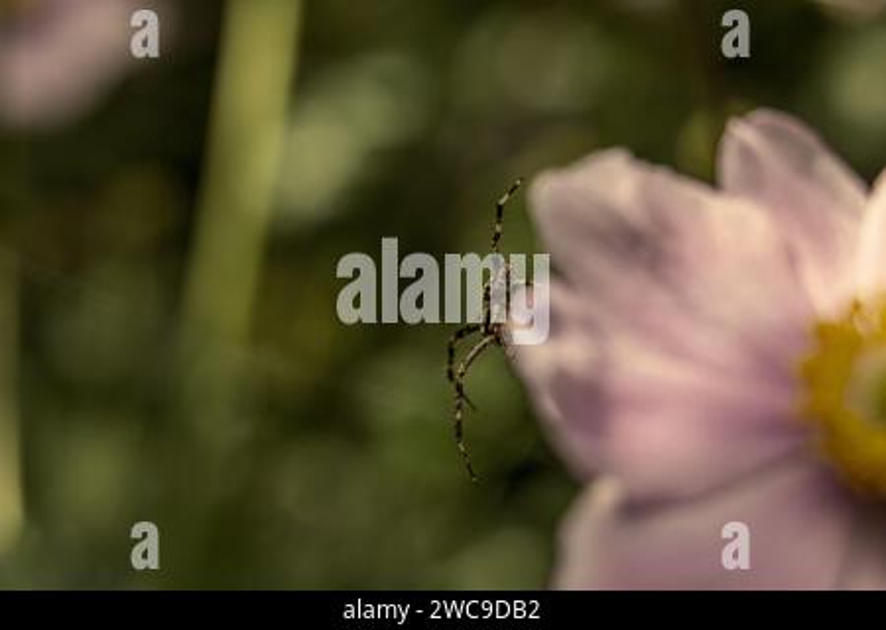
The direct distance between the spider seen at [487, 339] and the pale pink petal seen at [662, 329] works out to 2.0cm.
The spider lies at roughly 22.6cm from the camera.
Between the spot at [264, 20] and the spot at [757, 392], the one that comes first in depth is the spot at [757, 392].
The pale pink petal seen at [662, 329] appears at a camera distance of 21.0cm.
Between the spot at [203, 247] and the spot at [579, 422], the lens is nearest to the spot at [579, 422].
